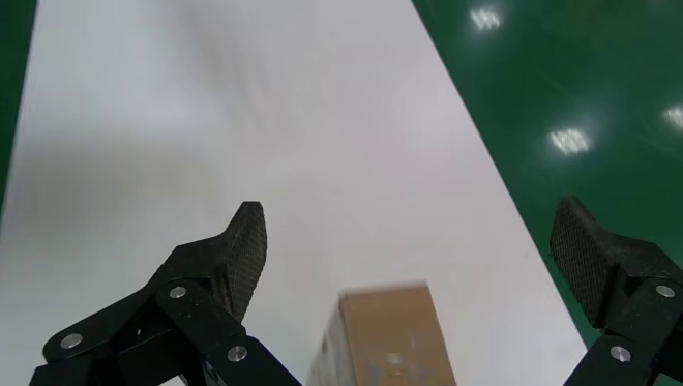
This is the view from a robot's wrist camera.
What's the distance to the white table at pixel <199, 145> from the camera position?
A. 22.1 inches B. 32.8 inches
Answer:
A
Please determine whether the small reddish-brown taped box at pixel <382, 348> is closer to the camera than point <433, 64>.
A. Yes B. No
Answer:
A
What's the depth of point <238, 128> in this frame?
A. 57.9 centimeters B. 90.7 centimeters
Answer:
A
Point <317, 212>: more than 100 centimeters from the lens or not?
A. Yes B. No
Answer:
B
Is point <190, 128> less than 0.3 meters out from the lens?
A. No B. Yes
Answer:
A
